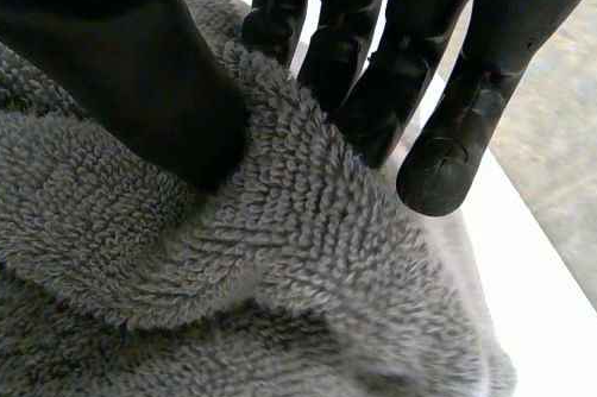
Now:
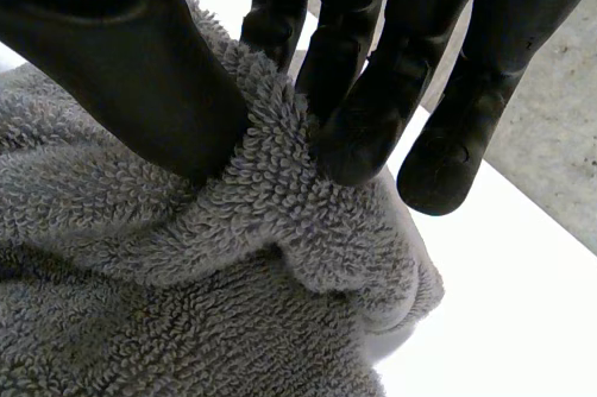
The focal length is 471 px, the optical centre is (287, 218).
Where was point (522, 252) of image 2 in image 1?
out of view
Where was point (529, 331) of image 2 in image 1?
out of view
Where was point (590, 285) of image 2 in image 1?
out of view
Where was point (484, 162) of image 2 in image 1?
[586, 302]
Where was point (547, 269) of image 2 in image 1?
out of view
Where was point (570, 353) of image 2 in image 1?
out of view
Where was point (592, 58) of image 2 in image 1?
out of view
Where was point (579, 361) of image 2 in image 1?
out of view
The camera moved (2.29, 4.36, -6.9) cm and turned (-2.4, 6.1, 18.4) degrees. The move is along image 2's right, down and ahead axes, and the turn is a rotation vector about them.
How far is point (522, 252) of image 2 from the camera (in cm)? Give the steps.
Match in image 1: out of view, so can't triangulate
Estimated depth ≈ 43.9 cm
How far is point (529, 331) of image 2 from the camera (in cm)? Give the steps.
Match in image 1: out of view, so can't triangulate
Estimated depth ≈ 33.3 cm
